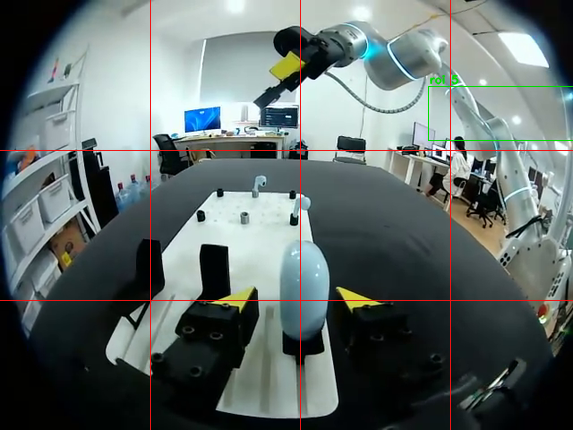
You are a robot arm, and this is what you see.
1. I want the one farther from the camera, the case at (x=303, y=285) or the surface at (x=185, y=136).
I'd go with the surface at (x=185, y=136).
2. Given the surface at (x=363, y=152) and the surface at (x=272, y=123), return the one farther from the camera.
I'd go with the surface at (x=272, y=123).
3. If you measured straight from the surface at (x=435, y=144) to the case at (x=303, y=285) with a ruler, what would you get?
Around 305 cm, point to point.
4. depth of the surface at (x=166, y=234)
Depth: 20 cm.
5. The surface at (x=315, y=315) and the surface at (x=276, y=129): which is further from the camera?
The surface at (x=276, y=129) is further.
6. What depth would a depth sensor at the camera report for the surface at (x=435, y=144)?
Close to 204 cm.
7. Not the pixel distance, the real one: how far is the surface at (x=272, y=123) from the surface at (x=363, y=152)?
~119 cm
